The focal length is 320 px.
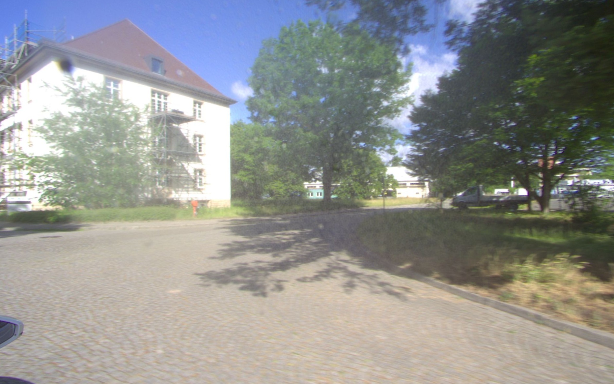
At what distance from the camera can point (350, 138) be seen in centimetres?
3322

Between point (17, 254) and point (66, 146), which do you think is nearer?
point (17, 254)

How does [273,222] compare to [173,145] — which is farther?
[173,145]

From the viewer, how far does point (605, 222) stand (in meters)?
11.9

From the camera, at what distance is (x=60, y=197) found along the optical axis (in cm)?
2091

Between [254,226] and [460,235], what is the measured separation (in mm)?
9310

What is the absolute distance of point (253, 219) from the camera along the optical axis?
20989mm

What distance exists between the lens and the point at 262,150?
2696 cm

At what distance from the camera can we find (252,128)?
29490mm

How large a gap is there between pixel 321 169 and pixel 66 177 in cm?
2138

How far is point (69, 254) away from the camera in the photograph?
8.50 metres

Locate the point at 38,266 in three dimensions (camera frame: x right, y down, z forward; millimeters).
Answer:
(-5771, 1531, 6999)

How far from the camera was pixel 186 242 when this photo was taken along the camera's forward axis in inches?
414

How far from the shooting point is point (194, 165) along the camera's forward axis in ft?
112

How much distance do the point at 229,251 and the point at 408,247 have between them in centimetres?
478

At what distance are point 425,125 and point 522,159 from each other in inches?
233

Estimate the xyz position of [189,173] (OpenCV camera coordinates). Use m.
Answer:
(-12.12, -1.81, 33.56)

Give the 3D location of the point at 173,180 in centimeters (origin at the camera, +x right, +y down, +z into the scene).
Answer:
(-1319, -113, 3215)

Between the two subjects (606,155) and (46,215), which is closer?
(606,155)

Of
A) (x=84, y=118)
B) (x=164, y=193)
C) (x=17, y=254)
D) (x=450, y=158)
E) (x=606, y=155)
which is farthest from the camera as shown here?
(x=164, y=193)

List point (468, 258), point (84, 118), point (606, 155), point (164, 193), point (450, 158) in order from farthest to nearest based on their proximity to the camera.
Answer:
1. point (164, 193)
2. point (84, 118)
3. point (450, 158)
4. point (606, 155)
5. point (468, 258)

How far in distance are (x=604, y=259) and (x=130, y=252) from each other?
10.4m

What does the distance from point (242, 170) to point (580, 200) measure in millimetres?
47940
